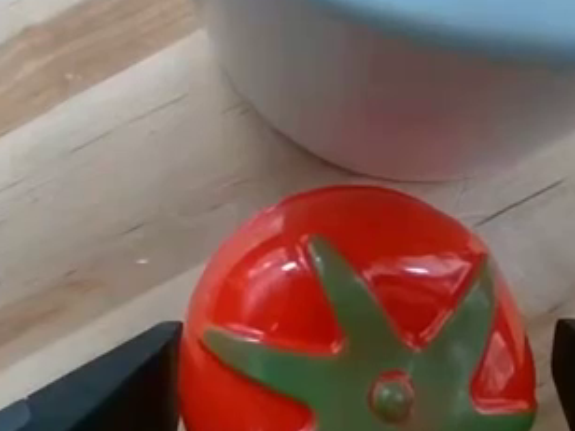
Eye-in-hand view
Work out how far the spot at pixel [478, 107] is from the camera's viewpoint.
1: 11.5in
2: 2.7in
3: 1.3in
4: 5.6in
2
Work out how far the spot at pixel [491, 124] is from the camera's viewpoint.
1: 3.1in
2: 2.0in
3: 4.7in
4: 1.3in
1
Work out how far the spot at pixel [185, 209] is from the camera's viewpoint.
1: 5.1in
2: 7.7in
1
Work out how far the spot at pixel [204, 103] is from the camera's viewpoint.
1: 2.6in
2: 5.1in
2
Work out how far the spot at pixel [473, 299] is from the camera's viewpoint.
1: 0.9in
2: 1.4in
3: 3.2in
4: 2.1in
3
